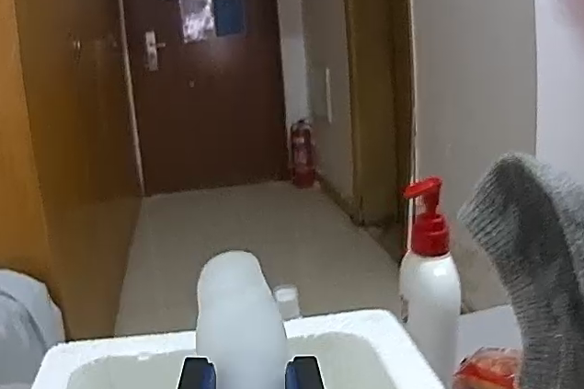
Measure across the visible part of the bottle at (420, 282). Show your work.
Real size: about 4.4 cm
Edges: (399, 282), (460, 282)
Size in the image = 460 - 399 = 61 px
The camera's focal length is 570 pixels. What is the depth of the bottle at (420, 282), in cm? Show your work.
Distance from the camera = focal length * real size / size in the image = 570 * 4.4 / 61 = 41.1 cm
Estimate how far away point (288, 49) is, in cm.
378.6
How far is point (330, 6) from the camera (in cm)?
299.5
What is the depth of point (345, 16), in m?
2.781
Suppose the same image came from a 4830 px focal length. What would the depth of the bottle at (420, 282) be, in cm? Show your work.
Distance from the camera = focal length * real size / size in the image = 4830 * 4.4 / 61 = 348.4 cm
